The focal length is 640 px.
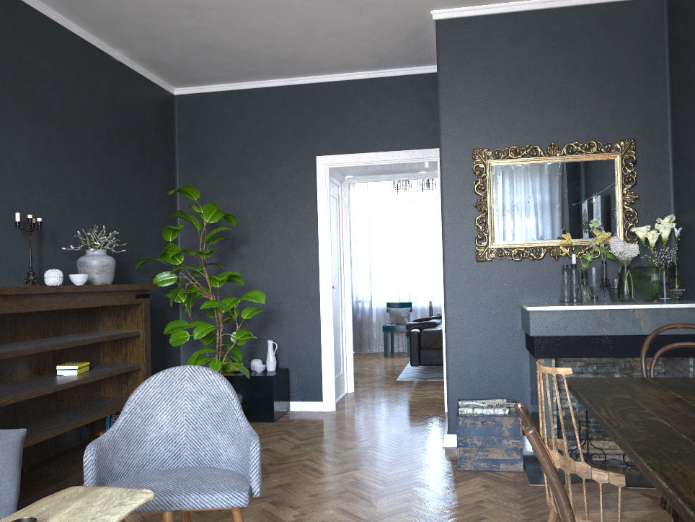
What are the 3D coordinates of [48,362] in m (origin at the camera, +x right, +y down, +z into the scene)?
(-1.89, 0.64, 4.04)

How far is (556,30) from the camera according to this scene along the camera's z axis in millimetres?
4319

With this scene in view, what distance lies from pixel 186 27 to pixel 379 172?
2.48 metres

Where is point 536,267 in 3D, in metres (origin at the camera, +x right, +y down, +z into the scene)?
(1.27, 0.04, 4.30)

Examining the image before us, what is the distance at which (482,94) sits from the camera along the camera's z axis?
4402 mm

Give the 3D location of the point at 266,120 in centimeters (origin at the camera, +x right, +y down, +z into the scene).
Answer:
(-74, -129, 588)

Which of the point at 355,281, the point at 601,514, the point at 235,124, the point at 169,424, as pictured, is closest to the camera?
the point at 601,514

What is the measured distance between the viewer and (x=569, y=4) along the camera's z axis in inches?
169

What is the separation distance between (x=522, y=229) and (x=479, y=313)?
640 mm

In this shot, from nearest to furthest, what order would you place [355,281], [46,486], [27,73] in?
[46,486] → [27,73] → [355,281]

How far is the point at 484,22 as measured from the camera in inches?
174

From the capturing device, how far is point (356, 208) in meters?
10.4

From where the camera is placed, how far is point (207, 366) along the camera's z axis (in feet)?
19.4

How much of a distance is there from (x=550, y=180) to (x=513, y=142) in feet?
1.18

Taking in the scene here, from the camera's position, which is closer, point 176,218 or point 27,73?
point 27,73

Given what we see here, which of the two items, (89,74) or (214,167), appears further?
(214,167)

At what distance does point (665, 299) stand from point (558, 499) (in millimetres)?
2720

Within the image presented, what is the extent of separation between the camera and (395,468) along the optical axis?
3.89 metres

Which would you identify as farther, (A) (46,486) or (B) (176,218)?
(B) (176,218)

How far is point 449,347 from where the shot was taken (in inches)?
173

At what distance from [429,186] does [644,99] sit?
385cm

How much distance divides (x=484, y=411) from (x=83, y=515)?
273cm

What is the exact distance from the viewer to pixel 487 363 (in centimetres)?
435
